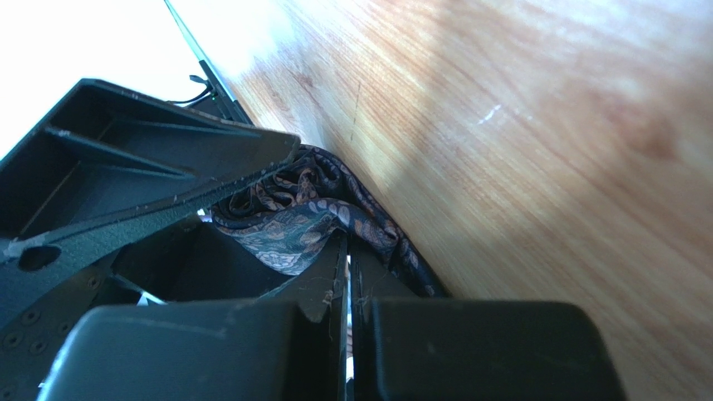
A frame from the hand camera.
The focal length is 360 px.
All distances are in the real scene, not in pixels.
What's the spatial distance between the spot at (397, 231) and the spot at (38, 351)? They're about 5.3 in apart.
How far is the spot at (352, 31) from where the picture was taken? Depth: 3.0 in.
Of the two, the spot at (320, 294) and the spot at (335, 186), which one is farther back? Probably the spot at (335, 186).
What's the range from the camera to the spot at (38, 351)? I'd say 5.0 in.
Which one's further back, the spot at (403, 205) or the spot at (296, 160)? The spot at (296, 160) lies farther out.
Estimate the distance between the camera and the spot at (397, 231). That's 4.8 in.
